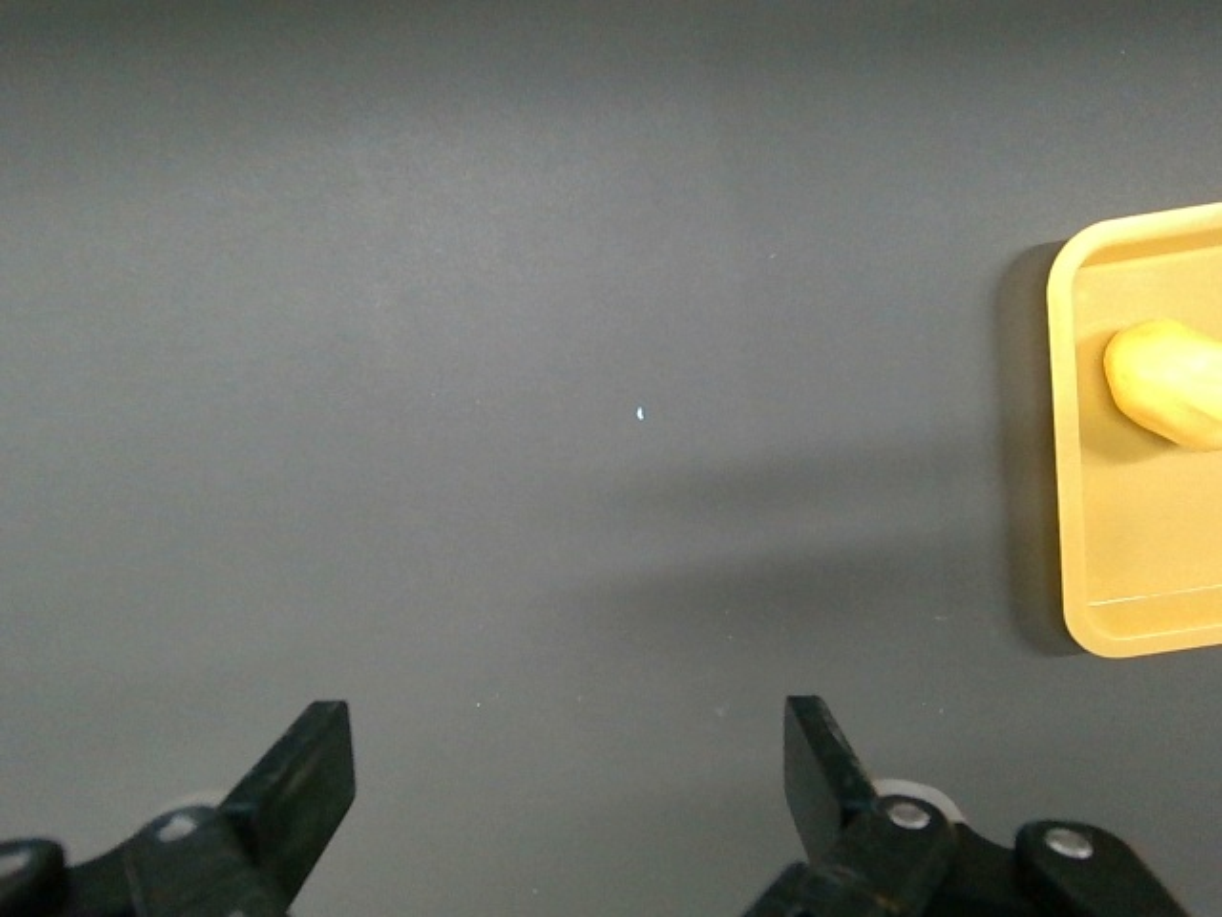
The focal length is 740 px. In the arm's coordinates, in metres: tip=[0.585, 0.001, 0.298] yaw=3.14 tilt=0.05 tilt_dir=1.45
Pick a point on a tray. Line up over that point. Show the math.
Tray: pixel (1077, 440)
Spot straight below the gripper: (603, 499)
Error right in the image ≈ 0.279 m
Error up in the image ≈ 0.033 m
Image right, in the arm's axes = (cos(yaw), sin(yaw)) = (cos(3.14), sin(3.14)) = (-1.000, 0.002)
Image up, in the arm's axes = (-sin(yaw), cos(yaw)) = (-0.002, -1.000)
Move = error right × image right + error up × image up = 0.279 × (-1.000, 0.002) + 0.033 × (-0.002, -1.000) = (-0.279, -0.032) m
Target = tip + move = (0.585, 0.001) + (-0.279, -0.032) = (0.306, -0.031) m
Length of the move = √((-0.279)² + (-0.032)²) = 0.281 m
Lined up before moving (within 0.02 m)? 0.281 ≥ 0.02, so no
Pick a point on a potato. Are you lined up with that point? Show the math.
Potato: pixel (1165, 379)
Spot straight below the gripper: (603, 499)
Error right in the image ≈ 0.310 m
Error up in the image ≈ 0.068 m
Image right, in the arm's axes = (cos(yaw), sin(yaw)) = (cos(3.14), sin(3.14)) = (-1.000, 0.002)
Image up, in the arm's axes = (-sin(yaw), cos(yaw)) = (-0.002, -1.000)
Move = error right × image right + error up × image up = 0.310 × (-1.000, 0.002) + 0.068 × (-0.002, -1.000) = (-0.310, -0.067) m
Target = tip + move = (0.585, 0.001) + (-0.310, -0.067) = (0.275, -0.066) m
Length of the move = √((-0.310)² + (-0.067)²) = 0.317 m
Lined up (within 0.02 m)? 0.317 ≥ 0.02, so no
